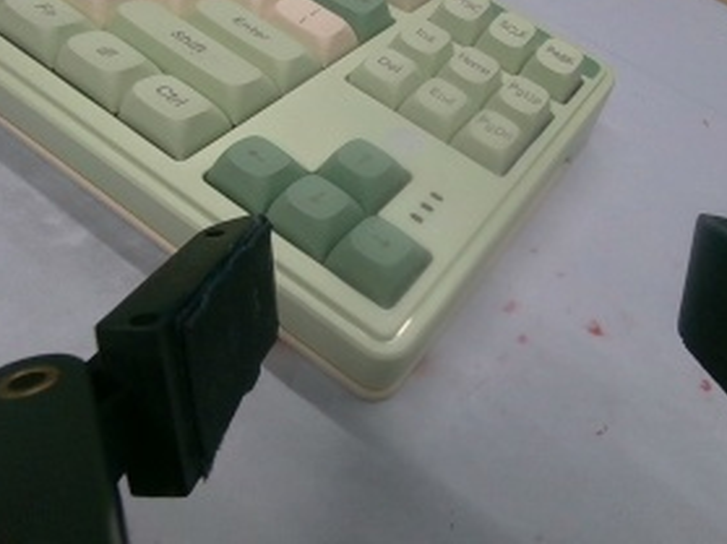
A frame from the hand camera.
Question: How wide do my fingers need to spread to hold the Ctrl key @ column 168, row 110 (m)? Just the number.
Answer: 0.023

